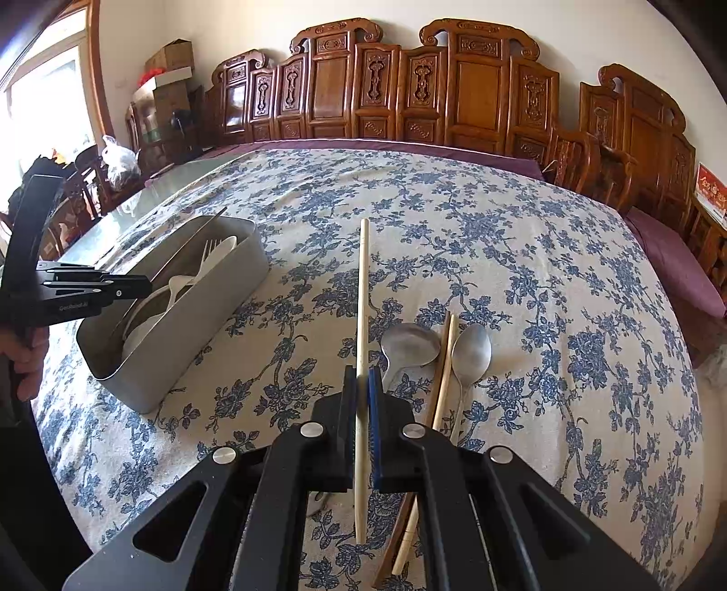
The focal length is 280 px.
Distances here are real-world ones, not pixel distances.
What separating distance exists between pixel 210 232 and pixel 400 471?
32.3 cm

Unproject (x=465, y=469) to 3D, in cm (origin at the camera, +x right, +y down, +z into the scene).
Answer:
(2.9, 4.6, 6.6)

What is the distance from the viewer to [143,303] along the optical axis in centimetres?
22.7

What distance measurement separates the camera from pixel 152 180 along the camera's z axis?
3.820 feet

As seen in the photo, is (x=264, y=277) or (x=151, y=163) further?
(x=151, y=163)

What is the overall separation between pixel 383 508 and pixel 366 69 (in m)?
1.47

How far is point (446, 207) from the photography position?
0.36 meters

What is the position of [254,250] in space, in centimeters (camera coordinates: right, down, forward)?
(-10.1, -5.3, 24.5)

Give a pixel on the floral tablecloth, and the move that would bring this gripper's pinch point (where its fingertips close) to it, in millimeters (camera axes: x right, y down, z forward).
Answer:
(523, 255), offset (185, -96, 152)

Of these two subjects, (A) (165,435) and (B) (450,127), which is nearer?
(A) (165,435)

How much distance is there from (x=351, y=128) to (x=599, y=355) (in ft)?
4.41

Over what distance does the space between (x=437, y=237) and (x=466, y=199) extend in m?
0.14

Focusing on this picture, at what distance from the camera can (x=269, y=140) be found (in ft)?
4.43

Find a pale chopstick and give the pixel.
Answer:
(362,291)

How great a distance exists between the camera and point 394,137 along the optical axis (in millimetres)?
1094

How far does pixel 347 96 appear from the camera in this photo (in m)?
1.06

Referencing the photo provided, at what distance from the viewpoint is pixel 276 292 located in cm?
25.9

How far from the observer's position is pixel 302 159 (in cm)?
56.5

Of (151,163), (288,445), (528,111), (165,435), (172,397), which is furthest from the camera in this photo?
(151,163)
